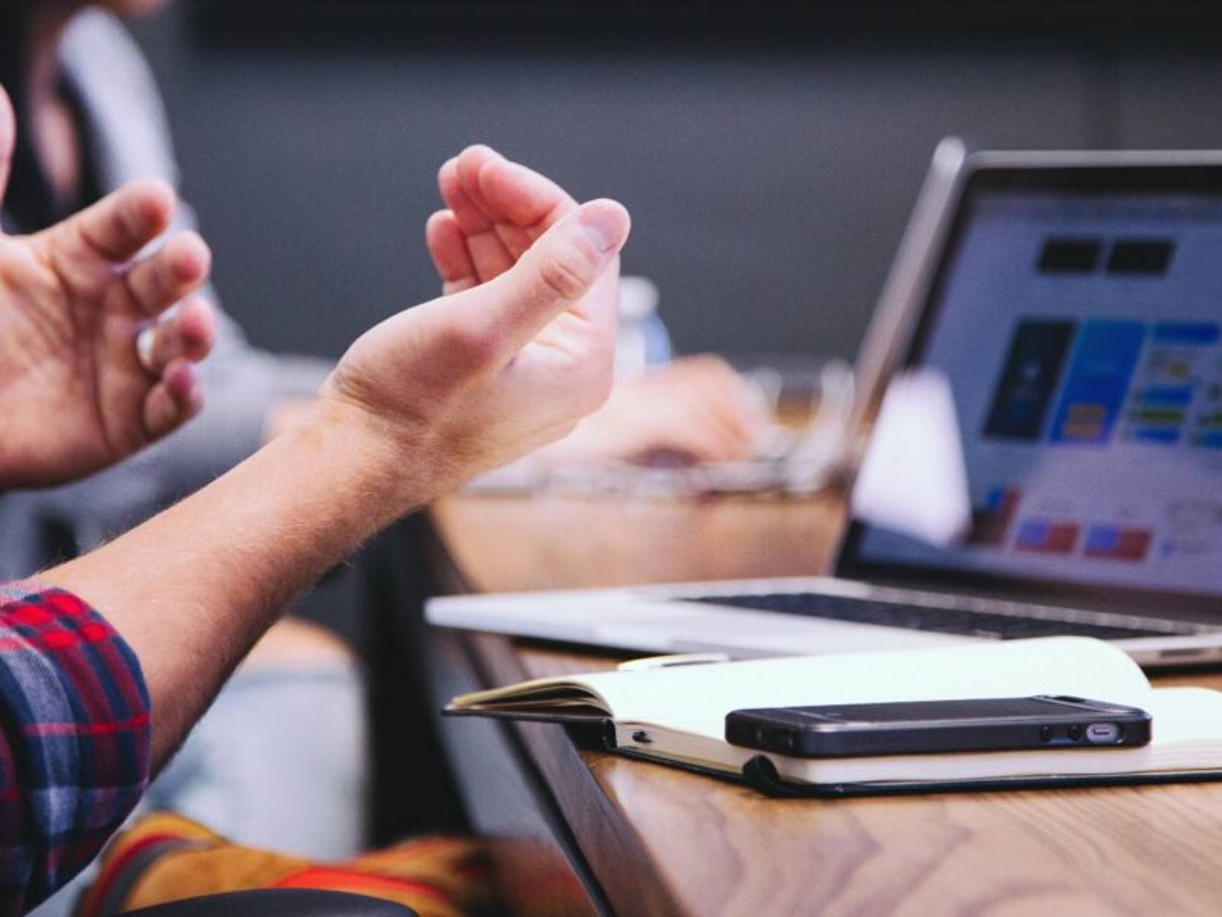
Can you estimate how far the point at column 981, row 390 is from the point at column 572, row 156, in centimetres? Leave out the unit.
145.4

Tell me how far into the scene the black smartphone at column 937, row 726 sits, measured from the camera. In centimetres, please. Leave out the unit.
65.5

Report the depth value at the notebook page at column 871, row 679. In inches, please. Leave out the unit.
27.6

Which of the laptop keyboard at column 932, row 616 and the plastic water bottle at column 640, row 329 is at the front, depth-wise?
laptop keyboard

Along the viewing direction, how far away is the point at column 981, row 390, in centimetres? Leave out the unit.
105.0

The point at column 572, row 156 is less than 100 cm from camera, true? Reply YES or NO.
NO

